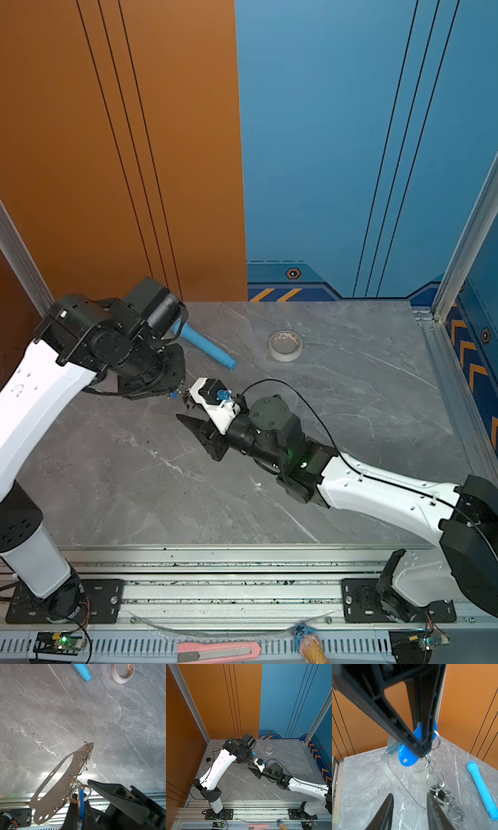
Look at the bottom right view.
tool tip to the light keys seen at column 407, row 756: 4.3 centimetres
